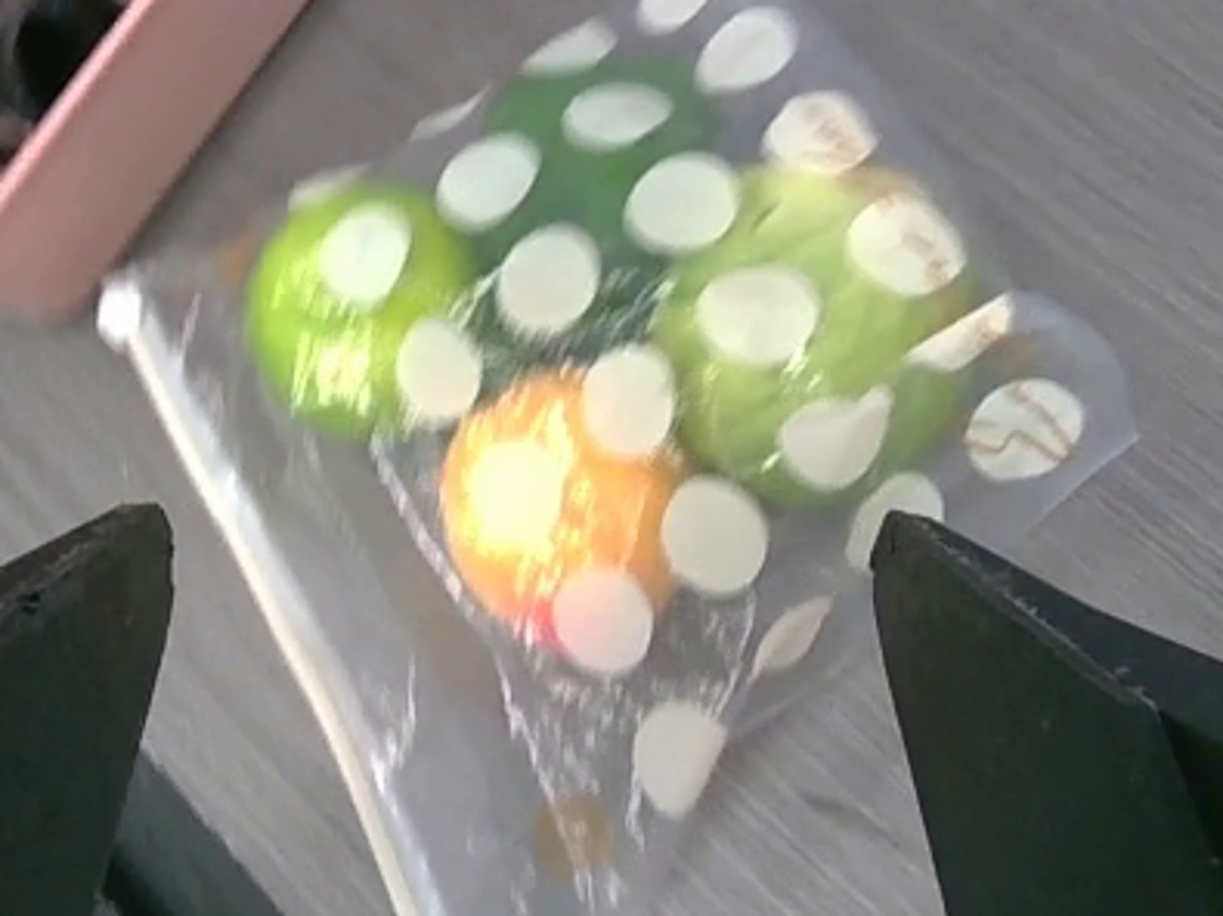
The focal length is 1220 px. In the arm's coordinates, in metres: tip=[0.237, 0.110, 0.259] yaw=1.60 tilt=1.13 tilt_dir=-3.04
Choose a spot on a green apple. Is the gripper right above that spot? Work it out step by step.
Green apple: at (360, 286)
Going straight down, the gripper lands at: (627, 621)
Offset right in the image: about -0.075 m
Offset up in the image: about 0.095 m
Image right, in the arm's axes = (cos(yaw), sin(yaw)) = (cos(1.60), sin(1.60)) = (-0.029, 1.000)
Image up, in the arm's axes = (-sin(yaw), cos(yaw)) = (-1.000, -0.029)
Move = offset right * image right + offset up * image up = -0.075 * (-0.029, 1.000) + 0.095 * (-1.000, -0.029) = (-0.093, -0.078) m
Goal = tip + move = (0.237, 0.110) + (-0.093, -0.078) = (0.144, 0.032) m
Distance to move = sqrt((-0.093)^2 + (-0.078)^2) = 0.121 m
Lined up (within 0.02 m)? 0.121 >= 0.02, so no
